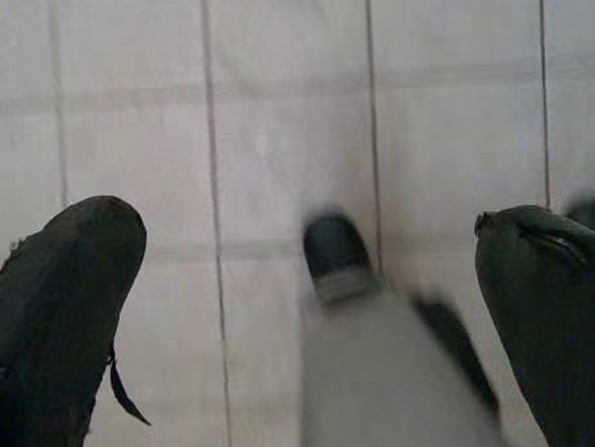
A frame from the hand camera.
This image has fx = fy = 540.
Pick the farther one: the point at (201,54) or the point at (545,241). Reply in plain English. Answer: Probably the point at (201,54).
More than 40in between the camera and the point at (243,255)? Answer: No.
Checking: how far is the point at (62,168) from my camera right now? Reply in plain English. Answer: Roughly 25.7in.
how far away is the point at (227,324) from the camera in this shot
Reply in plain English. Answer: Roughly 26.0in.
